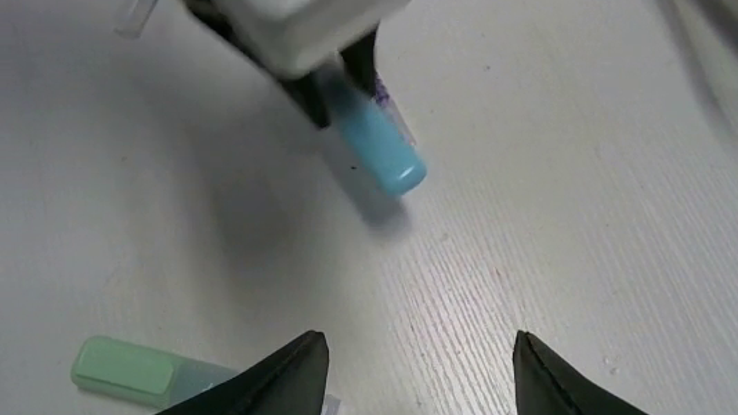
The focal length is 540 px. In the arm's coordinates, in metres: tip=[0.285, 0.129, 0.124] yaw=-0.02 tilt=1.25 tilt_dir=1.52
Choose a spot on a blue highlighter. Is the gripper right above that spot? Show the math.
Blue highlighter: at (366, 126)
Going straight down, the gripper lands at: (404, 404)
Gap right in the image ≈ -0.023 m
Gap up in the image ≈ 0.120 m
Image right, in the arm's axes = (cos(yaw), sin(yaw)) = (cos(-0.02), sin(-0.02)) = (1.000, -0.020)
Image up, in the arm's axes = (-sin(yaw), cos(yaw)) = (0.020, 1.000)
Move = gap right × image right + gap up × image up = -0.023 × (1.000, -0.020) + 0.120 × (0.020, 1.000) = (-0.021, 0.120) m
New position = tip + move = (0.285, 0.129) + (-0.021, 0.120) = (0.264, 0.249) m
Length of the move = √((-0.021)² + 0.120²) = 0.122 m
Lined up (within 0.02 m)? 0.122 ≥ 0.02, so no
